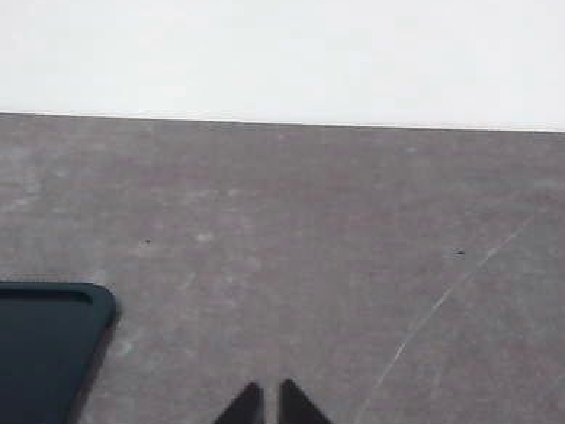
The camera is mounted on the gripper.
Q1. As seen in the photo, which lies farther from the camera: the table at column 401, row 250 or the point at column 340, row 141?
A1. point at column 340, row 141

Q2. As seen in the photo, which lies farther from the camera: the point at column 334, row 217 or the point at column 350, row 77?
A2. point at column 350, row 77

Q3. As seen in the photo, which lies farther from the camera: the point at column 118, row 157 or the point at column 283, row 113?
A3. point at column 283, row 113

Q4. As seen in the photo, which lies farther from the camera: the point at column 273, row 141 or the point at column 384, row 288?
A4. point at column 273, row 141

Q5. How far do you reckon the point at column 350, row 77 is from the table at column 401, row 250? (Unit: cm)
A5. 28.3

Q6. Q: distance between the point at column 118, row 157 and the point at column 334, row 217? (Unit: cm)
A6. 22.5

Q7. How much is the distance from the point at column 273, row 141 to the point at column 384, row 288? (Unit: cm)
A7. 28.9

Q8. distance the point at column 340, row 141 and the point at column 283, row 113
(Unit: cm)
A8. 7.4

